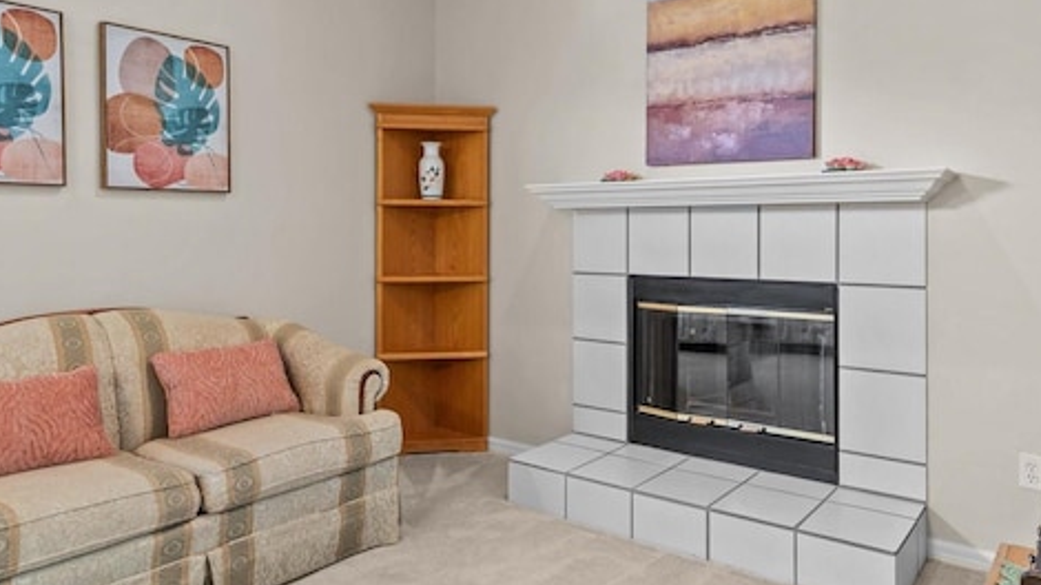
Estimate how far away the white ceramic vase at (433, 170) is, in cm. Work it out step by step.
Opposite edges: (431, 140), (431, 200)
Real size: about 31.5 cm
Size in pixels = 200 - 140 = 60 px
Focal length: about 750 px
Distance from the camera = focal length * real size / size in pixels = 750 * 31.5 / 60 = 393.8 cm
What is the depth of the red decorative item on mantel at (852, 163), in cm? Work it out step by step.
Opposite edges: (823, 164), (874, 164)
Real size: about 19.4 cm
Size in pixels = 874 - 823 = 51 px
Distance from the camera = focal length * real size / size in pixels = 750 * 19.4 / 51 = 285.3 cm
